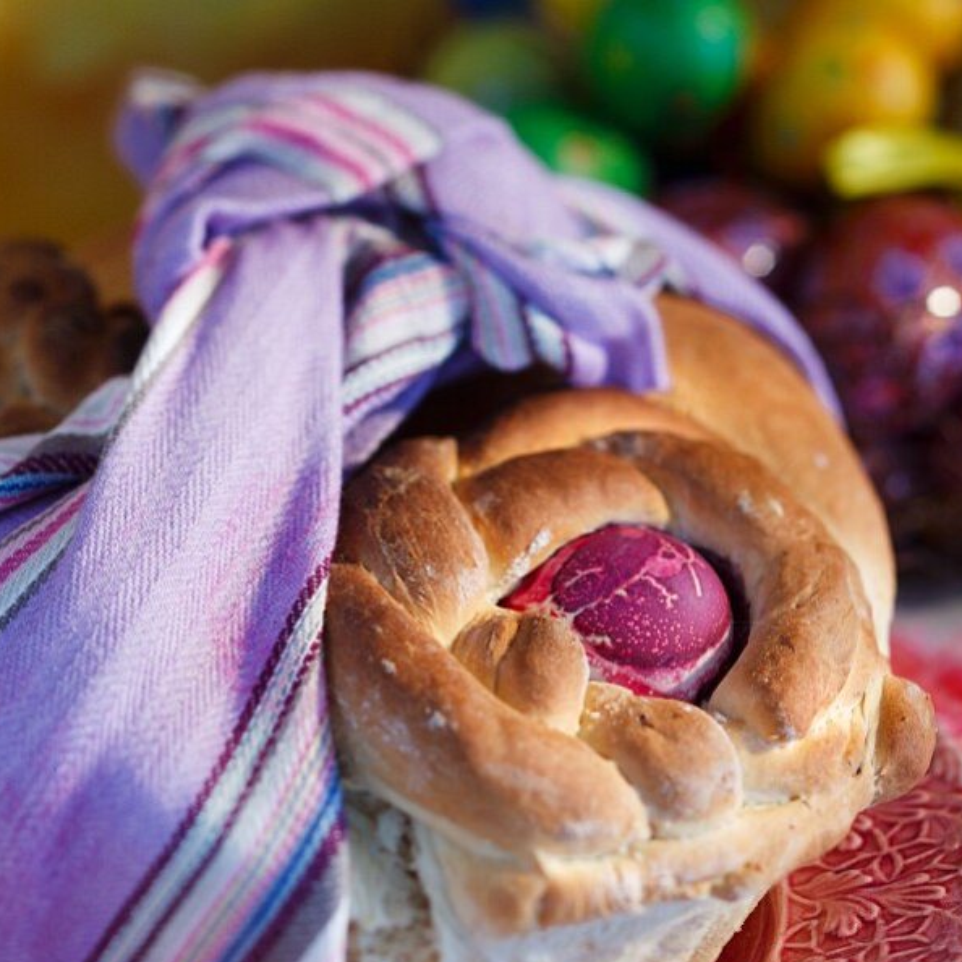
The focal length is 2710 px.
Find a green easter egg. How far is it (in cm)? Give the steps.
Position in the image: (582, 146)
Endpoints: (510, 112), (648, 178)
Size in the image = sqrt((648 - 510)^2 + (178 - 112)^2) = 153 px
Real size: about 4.2 cm
Distance = focal length * real size / size in the image = 2710 * 4.2 / 153 = 74.4 cm
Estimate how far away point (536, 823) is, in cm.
47.0
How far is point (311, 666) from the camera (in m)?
0.487
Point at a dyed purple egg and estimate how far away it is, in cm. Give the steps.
Position in the image: (638, 608)
Endpoints: (546, 562), (729, 658)
Size in the image = sqrt((729 - 546)^2 + (658 - 562)^2) = 207 px
Real size: about 3.9 cm
Distance = focal length * real size / size in the image = 2710 * 3.9 / 207 = 51.1 cm
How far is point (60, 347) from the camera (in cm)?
58.6
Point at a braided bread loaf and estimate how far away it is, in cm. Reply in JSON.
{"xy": [428, 655], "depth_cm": 48.6}
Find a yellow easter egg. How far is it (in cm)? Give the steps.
Position in the image: (838, 94)
Endpoints: (750, 144), (917, 52)
Size in the image = sqrt((917 - 750)^2 + (144 - 52)^2) = 191 px
Real size: about 5.3 cm
Distance = focal length * real size / size in the image = 2710 * 5.3 / 191 = 75.2 cm
